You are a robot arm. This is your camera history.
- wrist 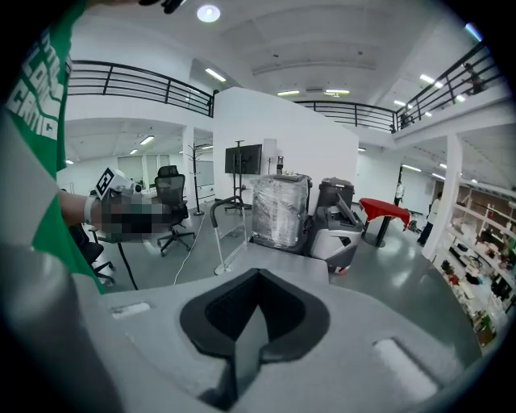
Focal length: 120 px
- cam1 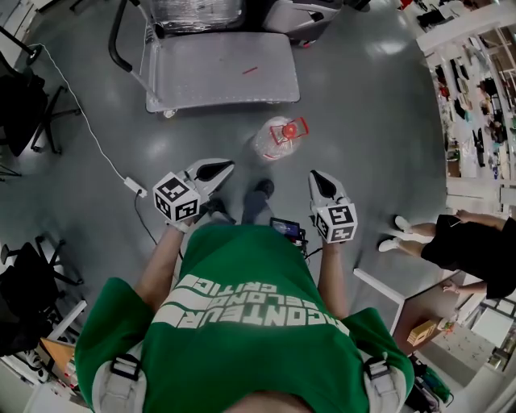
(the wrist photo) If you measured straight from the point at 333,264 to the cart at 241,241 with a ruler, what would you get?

About 3.9 feet

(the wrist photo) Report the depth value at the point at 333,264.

About 4.1 feet

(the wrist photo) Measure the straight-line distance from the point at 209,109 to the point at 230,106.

About 3.0 feet

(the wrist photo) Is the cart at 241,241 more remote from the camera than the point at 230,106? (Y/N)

N

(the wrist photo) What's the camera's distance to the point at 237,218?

About 9.6 feet

